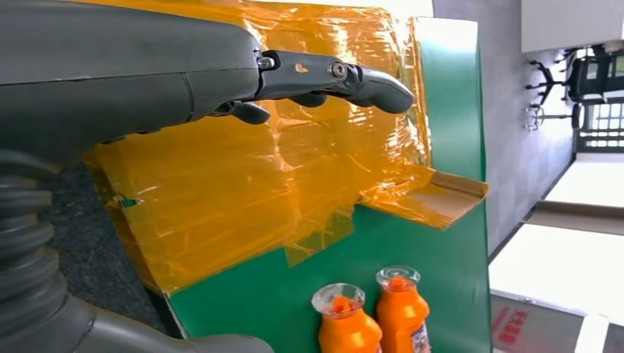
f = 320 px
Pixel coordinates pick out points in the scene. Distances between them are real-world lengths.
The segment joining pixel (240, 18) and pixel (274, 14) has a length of 4.5 centimeters.
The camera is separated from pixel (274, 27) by 34.5 centimeters.
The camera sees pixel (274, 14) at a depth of 34.4 centimeters.
